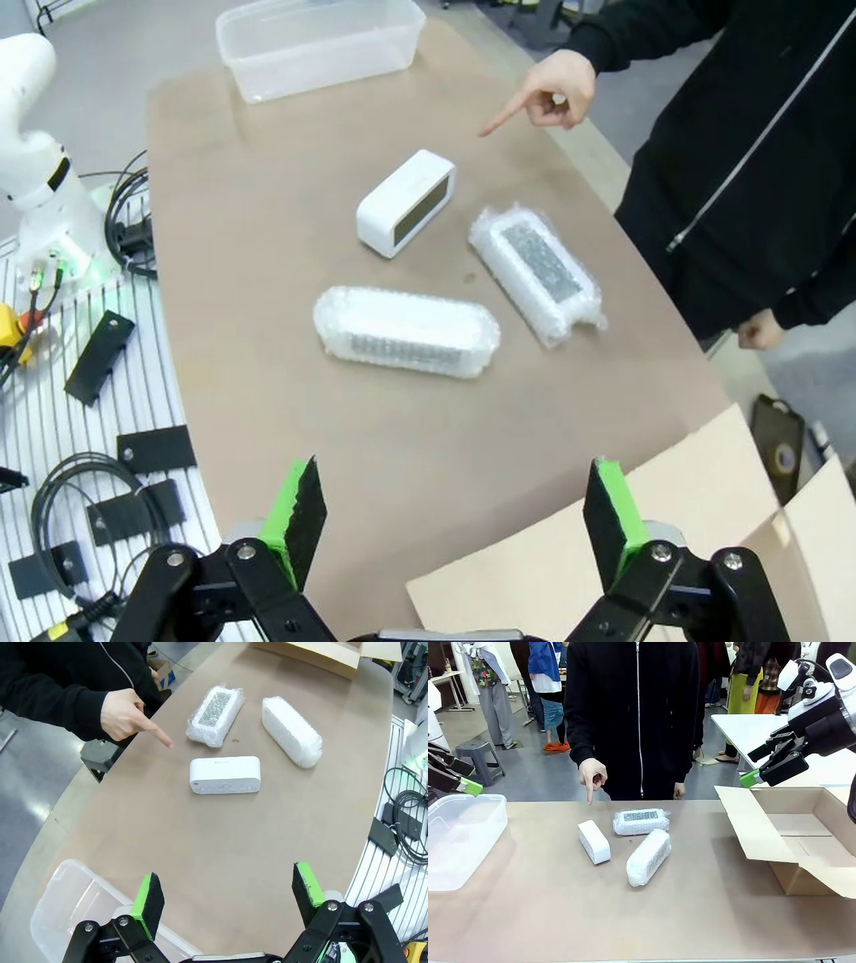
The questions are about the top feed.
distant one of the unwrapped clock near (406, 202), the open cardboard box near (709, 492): the unwrapped clock
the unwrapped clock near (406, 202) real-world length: 14.2 centimetres
